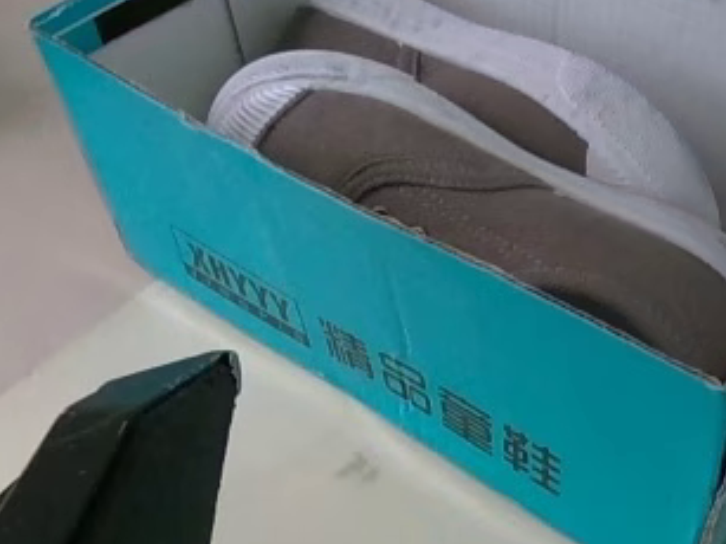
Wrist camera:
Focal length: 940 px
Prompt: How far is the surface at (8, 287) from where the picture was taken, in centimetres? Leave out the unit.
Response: 33.8

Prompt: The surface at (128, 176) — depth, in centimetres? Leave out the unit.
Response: 28.4

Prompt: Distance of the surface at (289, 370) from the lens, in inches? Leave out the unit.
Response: 11.4

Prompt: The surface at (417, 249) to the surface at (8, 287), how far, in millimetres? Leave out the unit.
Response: 193

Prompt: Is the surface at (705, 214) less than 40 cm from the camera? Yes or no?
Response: Yes

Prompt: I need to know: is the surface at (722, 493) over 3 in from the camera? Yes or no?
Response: Yes

